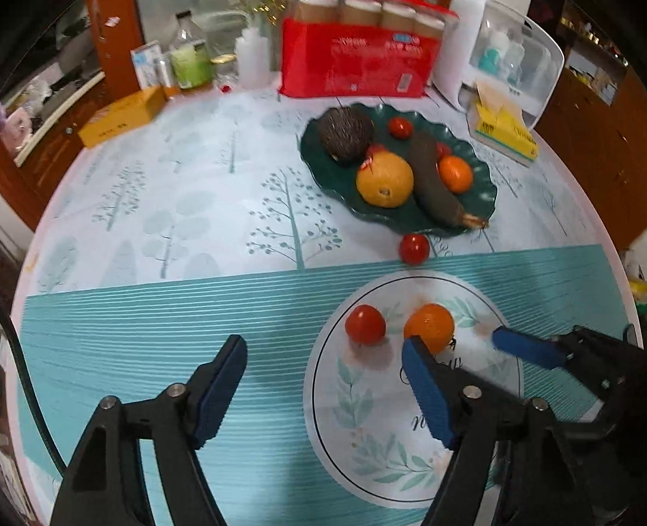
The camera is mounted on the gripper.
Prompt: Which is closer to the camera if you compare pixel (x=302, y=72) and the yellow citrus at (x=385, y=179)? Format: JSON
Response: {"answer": "yellow citrus at (x=385, y=179)"}

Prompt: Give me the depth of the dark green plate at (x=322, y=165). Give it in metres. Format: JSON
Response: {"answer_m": 0.252}

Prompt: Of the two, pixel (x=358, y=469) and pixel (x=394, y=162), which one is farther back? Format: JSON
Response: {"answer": "pixel (x=394, y=162)"}

